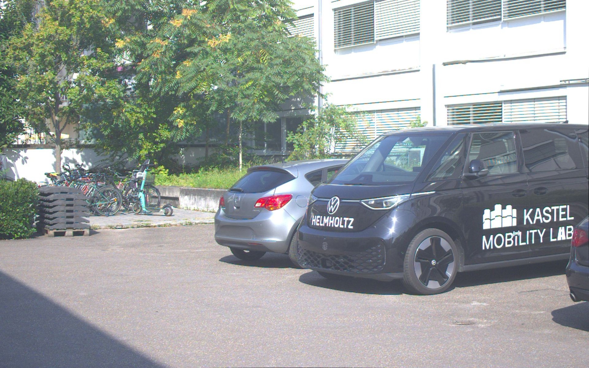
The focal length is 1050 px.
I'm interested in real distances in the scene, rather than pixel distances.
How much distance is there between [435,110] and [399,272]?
54.2 feet

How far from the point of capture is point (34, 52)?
27.9 m

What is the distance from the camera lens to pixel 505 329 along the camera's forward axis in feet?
31.7

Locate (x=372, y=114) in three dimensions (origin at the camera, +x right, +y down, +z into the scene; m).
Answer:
(2.24, -1.85, 29.62)

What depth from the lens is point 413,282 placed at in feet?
37.5

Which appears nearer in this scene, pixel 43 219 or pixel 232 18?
pixel 43 219

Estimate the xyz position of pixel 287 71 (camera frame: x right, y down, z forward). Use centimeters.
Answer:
(-13, -285, 2764)

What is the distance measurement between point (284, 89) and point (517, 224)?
15.9 m

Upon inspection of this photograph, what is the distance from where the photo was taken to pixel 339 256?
1173 cm

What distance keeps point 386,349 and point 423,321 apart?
66.9 inches

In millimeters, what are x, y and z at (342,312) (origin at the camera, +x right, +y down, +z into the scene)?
(501, 1325, 10621)

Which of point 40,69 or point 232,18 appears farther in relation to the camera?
point 232,18

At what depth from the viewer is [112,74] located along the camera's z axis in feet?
100

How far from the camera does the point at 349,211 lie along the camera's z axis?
39.5ft

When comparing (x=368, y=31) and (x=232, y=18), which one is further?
(x=368, y=31)

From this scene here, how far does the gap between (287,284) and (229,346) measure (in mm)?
4107

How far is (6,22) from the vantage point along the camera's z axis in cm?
3245

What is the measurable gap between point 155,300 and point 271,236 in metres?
3.02

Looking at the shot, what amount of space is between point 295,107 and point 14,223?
15.2 metres

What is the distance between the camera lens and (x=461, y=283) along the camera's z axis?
38.9ft

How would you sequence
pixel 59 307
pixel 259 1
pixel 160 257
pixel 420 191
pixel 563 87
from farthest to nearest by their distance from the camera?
pixel 259 1, pixel 563 87, pixel 160 257, pixel 420 191, pixel 59 307

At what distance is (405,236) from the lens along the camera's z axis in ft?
37.2

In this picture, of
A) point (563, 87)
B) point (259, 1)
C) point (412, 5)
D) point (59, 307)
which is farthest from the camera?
point (259, 1)
